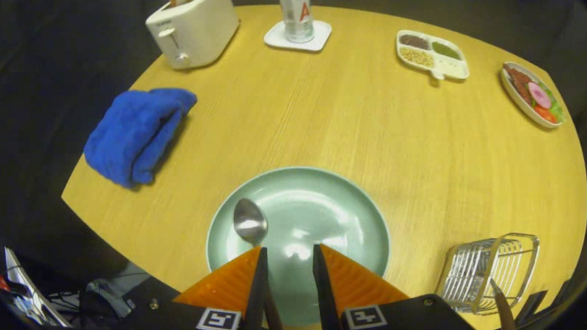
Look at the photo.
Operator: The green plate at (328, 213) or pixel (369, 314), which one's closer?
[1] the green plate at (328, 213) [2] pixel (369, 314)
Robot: [2] pixel (369, 314)
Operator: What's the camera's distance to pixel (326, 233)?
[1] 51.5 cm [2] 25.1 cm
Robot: [2] 25.1 cm
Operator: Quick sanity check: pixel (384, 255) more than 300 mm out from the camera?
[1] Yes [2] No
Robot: [2] No
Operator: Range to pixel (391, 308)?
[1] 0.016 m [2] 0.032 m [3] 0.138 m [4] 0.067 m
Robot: [4] 0.067 m
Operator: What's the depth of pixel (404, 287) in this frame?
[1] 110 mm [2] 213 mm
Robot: [2] 213 mm
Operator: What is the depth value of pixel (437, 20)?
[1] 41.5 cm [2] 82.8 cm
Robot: [1] 41.5 cm
